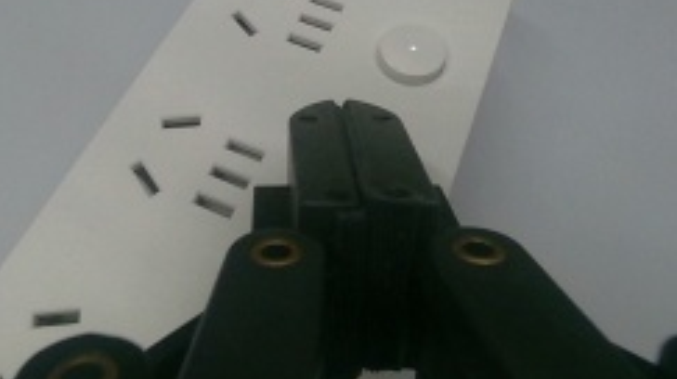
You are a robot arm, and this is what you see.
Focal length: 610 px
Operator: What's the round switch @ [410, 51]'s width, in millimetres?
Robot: 15 mm
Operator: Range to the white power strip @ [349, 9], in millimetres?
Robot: 136 mm
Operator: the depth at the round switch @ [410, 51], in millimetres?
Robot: 128 mm
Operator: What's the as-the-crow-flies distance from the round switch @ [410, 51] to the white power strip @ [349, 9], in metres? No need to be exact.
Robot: 0.02 m
